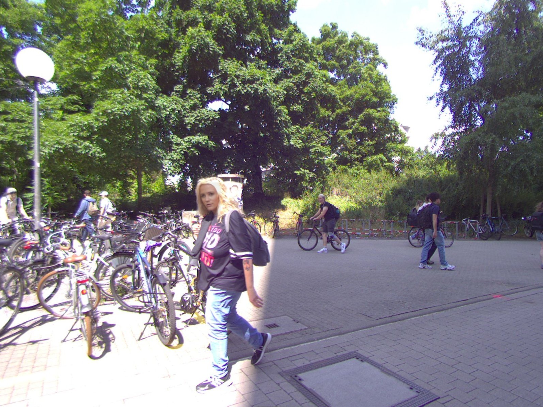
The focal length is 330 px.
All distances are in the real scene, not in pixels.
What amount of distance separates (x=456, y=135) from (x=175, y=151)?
1338cm

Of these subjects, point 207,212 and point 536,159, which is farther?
point 536,159

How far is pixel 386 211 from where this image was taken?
1784 cm

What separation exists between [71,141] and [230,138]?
722cm

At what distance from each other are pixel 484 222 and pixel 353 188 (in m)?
6.98

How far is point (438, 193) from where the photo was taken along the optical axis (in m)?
18.4

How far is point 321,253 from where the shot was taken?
33.0 ft

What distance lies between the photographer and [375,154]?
82.8ft

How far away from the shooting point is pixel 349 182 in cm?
2080

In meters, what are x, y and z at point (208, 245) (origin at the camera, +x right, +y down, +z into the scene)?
(-0.52, 0.34, 2.76)

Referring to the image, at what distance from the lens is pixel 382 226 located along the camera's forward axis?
51.4 ft

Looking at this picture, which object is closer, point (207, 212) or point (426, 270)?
point (207, 212)

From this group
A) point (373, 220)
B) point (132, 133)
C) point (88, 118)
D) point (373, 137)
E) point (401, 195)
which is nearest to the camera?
point (88, 118)

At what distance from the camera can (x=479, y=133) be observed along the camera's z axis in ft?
46.6

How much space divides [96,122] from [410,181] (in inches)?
668

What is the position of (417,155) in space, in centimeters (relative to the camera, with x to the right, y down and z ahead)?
(1381, -433, 3164)

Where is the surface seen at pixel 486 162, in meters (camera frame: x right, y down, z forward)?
(10.77, -1.99, 16.85)

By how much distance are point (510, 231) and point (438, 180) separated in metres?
4.43

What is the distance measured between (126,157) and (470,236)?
15716 mm

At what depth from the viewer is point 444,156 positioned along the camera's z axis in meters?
19.2

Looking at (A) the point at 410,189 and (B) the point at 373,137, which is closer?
(A) the point at 410,189

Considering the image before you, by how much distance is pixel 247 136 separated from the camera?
1645 cm

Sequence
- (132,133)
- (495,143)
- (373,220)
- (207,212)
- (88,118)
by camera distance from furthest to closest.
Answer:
(373,220) → (132,133) → (495,143) → (88,118) → (207,212)
